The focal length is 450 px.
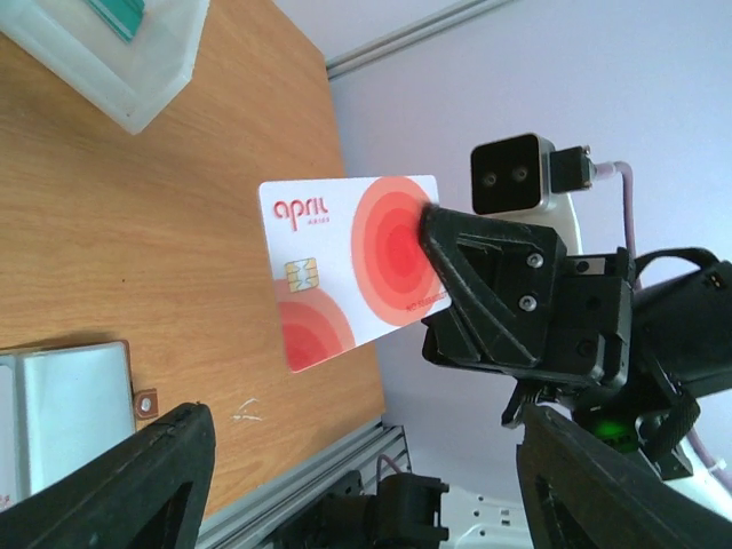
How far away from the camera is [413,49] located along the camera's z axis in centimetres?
86.1

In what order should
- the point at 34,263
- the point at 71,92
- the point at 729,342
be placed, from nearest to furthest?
the point at 729,342
the point at 34,263
the point at 71,92

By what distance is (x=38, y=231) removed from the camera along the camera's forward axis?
310 mm

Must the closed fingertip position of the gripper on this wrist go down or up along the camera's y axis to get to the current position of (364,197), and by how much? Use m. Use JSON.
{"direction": "up", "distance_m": 0.058}

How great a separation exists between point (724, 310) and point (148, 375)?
0.393 m

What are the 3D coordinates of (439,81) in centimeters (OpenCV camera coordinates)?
(14.5, -35.4, 83.5)

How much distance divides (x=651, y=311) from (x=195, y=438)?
0.252 meters

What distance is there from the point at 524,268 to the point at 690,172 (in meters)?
0.634

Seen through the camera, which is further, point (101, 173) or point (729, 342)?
point (101, 173)

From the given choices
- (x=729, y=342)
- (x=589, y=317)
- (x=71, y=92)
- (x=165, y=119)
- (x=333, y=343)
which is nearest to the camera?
(x=333, y=343)

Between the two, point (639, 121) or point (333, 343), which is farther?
point (639, 121)

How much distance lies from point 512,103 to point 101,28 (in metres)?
0.631

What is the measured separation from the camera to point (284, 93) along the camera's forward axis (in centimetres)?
69.7

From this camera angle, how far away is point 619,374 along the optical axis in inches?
7.25

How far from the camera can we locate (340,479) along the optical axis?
0.585 metres

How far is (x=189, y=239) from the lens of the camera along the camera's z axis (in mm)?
440

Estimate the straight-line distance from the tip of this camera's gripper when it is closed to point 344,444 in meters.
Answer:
0.581

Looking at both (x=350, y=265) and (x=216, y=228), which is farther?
(x=216, y=228)

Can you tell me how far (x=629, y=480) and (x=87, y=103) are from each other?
0.439 metres

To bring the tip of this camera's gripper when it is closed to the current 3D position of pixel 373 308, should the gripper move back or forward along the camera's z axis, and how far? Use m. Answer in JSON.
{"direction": "forward", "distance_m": 0.051}

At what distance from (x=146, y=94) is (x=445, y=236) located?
32.3cm

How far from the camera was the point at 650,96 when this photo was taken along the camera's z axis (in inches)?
27.12

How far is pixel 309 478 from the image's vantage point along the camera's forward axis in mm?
539

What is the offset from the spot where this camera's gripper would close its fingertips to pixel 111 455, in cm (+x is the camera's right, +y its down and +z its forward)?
(-4.0, -0.5, -2.5)

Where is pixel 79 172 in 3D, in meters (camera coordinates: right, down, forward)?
(-0.222, -0.078, 0.348)

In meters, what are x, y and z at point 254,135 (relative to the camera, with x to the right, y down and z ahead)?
(-0.142, -0.179, 0.590)

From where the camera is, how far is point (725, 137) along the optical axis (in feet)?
2.109
